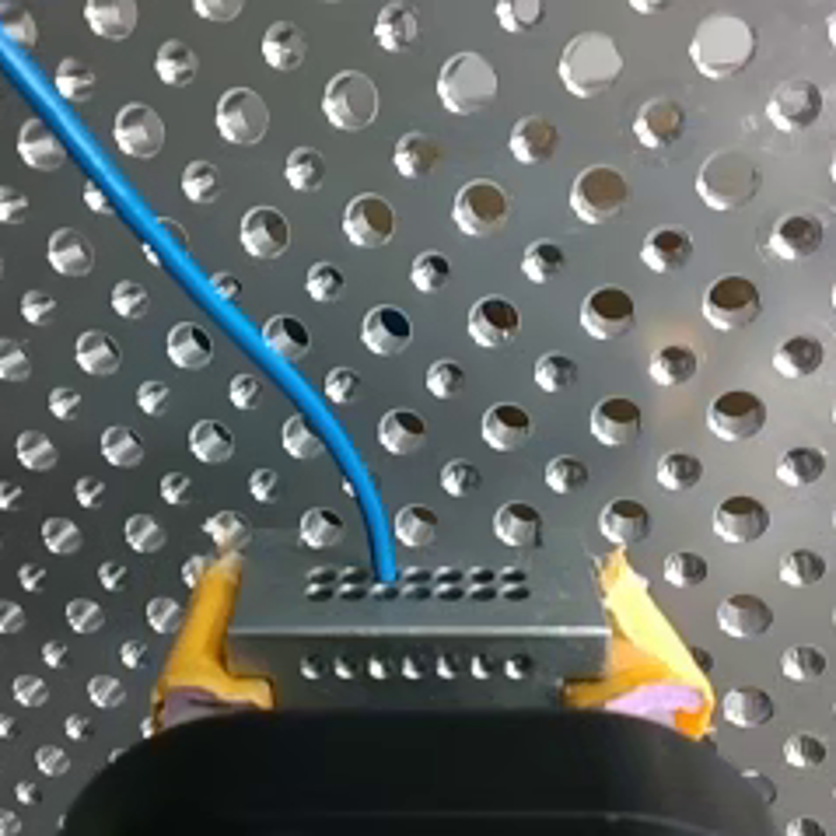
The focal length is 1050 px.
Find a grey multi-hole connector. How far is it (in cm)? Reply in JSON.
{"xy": [473, 634], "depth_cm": 11.2}
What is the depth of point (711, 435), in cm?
18.6
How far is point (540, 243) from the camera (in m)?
0.180
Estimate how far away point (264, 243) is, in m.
0.194
